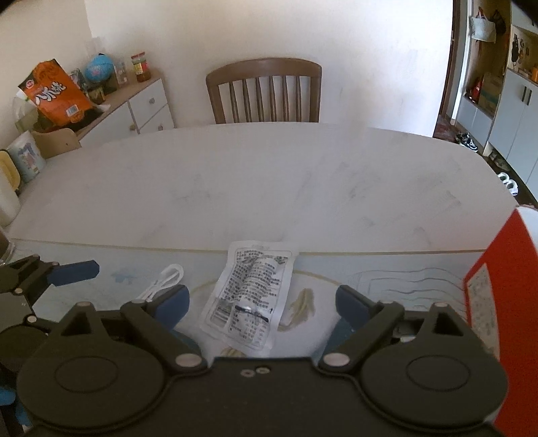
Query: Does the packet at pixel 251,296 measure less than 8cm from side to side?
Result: yes
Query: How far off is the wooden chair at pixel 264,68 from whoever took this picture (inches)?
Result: 32.5in from the camera.
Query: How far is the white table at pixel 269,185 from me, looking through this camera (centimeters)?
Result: The depth is 32.1cm.
